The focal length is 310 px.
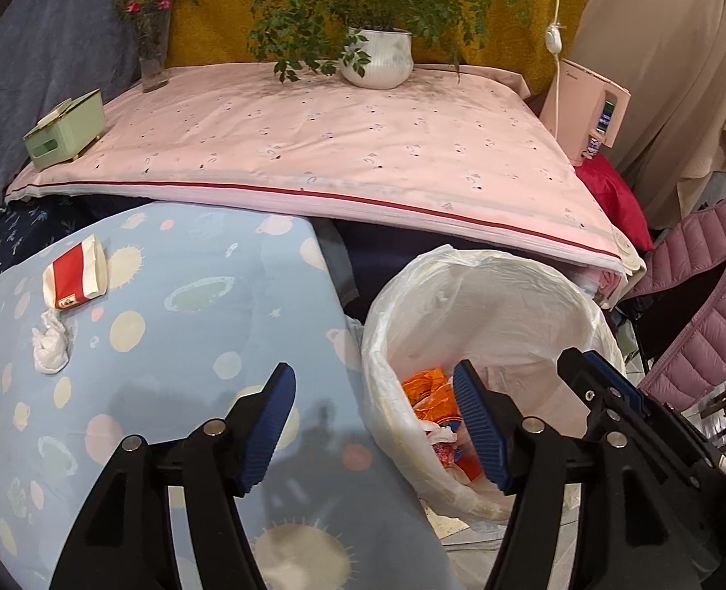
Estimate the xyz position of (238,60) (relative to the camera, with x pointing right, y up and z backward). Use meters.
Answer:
(-0.432, 0.787, -0.750)

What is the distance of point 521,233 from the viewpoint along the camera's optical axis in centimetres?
29.9

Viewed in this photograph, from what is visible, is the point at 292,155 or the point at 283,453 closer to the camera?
the point at 283,453

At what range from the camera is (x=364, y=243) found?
0.538 m

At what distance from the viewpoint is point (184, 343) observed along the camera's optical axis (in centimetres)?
22.7

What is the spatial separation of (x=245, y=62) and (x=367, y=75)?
58.3 centimetres

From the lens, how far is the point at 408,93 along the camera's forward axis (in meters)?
0.544

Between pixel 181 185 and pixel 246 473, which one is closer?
pixel 246 473

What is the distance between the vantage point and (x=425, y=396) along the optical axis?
1.296 ft

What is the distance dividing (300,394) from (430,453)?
10.0 cm

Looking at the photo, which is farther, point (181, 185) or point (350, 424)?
point (181, 185)

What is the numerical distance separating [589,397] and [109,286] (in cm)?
41.5

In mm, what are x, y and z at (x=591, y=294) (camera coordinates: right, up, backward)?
(316, -2, -342)

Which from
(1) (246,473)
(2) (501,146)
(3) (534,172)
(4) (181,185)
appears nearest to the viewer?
(1) (246,473)

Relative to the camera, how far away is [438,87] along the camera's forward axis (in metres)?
0.598

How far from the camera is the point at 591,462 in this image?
61 millimetres

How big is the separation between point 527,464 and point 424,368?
364mm

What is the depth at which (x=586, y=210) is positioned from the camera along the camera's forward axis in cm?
32.4

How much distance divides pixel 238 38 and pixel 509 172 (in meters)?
0.947

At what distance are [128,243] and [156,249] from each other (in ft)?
0.180

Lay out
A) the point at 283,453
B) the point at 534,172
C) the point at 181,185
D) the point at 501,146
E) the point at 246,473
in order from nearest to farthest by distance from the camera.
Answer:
the point at 246,473 → the point at 283,453 → the point at 181,185 → the point at 534,172 → the point at 501,146

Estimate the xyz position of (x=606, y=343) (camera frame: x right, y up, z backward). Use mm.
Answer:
(242, -51, -233)

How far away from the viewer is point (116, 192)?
329 mm
